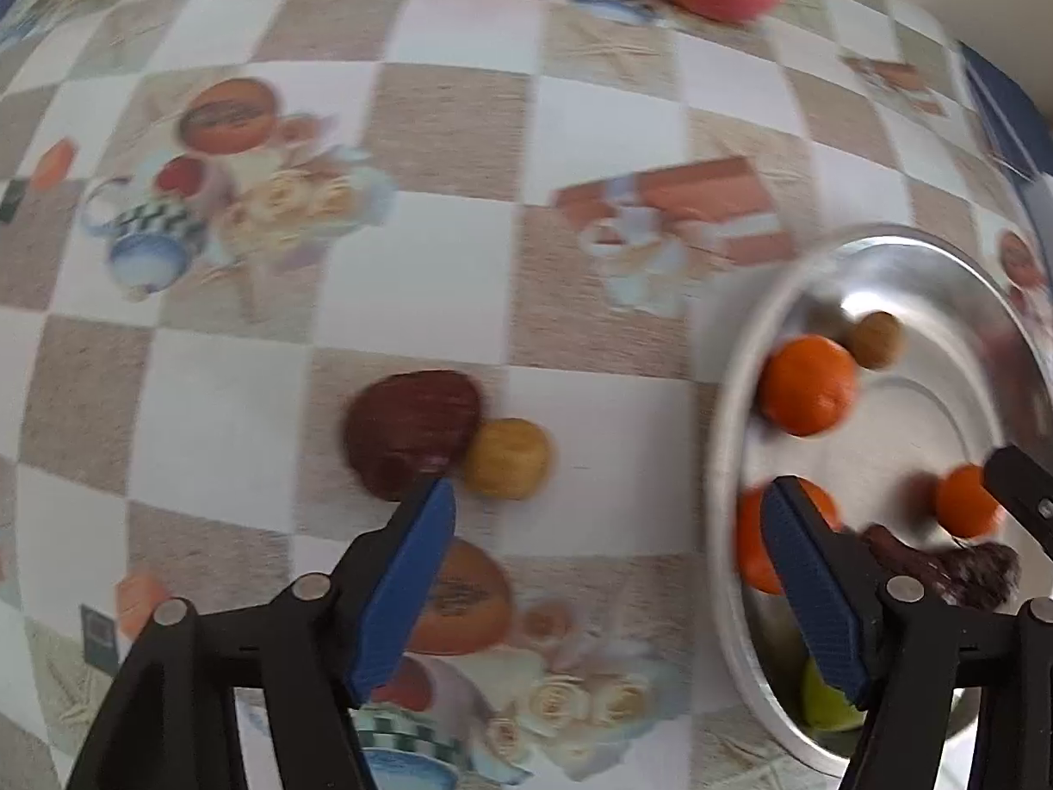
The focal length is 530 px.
Q1. For someone behind the camera facing the same way, is the green fruit near [830, 711] on their right-hand side?
A1. Yes.

Q2. Which direction should the small yellow-brown fruit near [509, 454] be nudged, right or left, to bring it sideways toward the green fruit near [830, 711] in the picture?
A2. Right.

Q3. If the camera pans left, does the steel bowl near [969, 384] leave the frame later or earlier than whatever is at the centre right now?
A3. Earlier.

Q4. If a loop walks image rows from top to bottom, which of the green fruit near [830, 711] or the small yellow-brown fruit near [509, 454] does it hit last?
A4. The green fruit.

